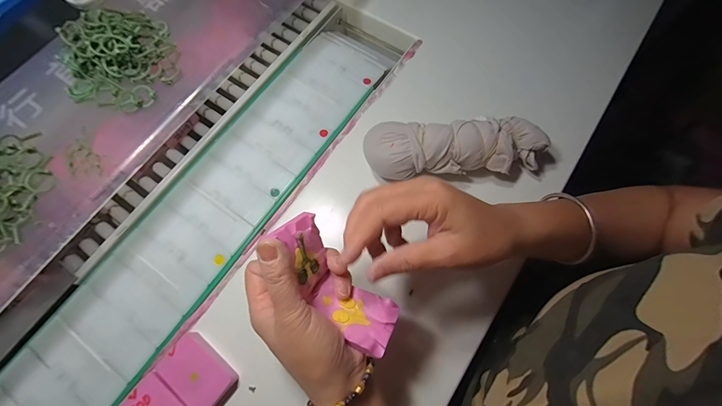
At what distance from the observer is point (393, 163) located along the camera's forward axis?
1.125 ft

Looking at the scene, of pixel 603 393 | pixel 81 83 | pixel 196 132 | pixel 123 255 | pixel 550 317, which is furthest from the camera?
pixel 196 132

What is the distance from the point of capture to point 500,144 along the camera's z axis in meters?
0.341

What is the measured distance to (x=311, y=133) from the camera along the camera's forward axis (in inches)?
15.70

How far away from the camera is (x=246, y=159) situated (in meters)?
0.390

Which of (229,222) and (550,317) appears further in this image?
(229,222)

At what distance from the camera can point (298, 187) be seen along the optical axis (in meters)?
0.384

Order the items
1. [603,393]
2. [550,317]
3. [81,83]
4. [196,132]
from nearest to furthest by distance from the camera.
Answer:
[603,393]
[550,317]
[81,83]
[196,132]

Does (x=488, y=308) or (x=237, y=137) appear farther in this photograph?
(x=237, y=137)

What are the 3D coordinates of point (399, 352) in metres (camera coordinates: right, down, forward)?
(0.039, 0.150, 0.319)

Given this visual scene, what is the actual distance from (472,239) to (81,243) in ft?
1.415

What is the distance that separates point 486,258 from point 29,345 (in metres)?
0.458

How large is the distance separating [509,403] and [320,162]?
30.0 centimetres

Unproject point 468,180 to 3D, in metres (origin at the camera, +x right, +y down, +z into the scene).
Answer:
(0.129, -0.027, 0.382)

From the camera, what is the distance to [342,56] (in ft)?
1.431

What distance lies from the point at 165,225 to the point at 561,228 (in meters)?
0.402

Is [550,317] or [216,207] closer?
[550,317]

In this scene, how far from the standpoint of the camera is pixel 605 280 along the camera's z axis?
0.249 meters

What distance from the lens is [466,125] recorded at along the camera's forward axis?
1.132 feet

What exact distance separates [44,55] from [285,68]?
0.245 meters

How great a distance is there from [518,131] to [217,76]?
0.392 m

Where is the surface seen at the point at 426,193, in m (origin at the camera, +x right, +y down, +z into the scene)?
(0.044, -0.006, 0.218)

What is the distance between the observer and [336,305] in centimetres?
26.0
